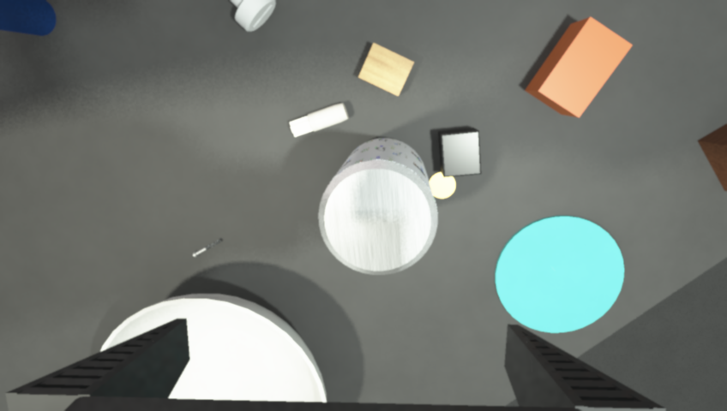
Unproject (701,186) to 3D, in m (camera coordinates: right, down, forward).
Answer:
(0.256, -0.015, 0.361)

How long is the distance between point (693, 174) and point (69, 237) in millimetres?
507

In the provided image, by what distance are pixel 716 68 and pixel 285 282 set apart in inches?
14.34

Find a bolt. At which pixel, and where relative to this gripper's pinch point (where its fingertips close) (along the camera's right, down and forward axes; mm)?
(206,247), offset (-126, -10, 242)

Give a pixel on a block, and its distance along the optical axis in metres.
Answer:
(459, 152), 0.341 metres

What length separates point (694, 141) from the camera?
1.160 ft

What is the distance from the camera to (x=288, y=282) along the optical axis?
40.5cm

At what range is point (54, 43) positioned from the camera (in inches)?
14.60

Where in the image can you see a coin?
(441, 185)

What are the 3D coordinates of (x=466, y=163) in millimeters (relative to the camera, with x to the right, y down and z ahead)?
(74, -31, 343)

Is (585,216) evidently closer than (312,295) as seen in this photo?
Yes

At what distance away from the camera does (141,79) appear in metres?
0.37

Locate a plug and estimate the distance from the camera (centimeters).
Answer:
(320, 119), 35.6 centimeters

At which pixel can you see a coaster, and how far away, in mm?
(559,273), 381 mm

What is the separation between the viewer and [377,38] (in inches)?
13.88

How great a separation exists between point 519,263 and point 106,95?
0.35m

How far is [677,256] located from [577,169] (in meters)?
0.11

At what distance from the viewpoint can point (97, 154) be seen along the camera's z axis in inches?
15.36

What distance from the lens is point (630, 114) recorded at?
35.2 cm

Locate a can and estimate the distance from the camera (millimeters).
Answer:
(379, 209), 258 millimeters

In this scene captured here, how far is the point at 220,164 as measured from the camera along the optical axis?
385 millimetres

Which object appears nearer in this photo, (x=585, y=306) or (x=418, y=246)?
(x=418, y=246)

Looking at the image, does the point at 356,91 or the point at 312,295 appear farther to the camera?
the point at 312,295
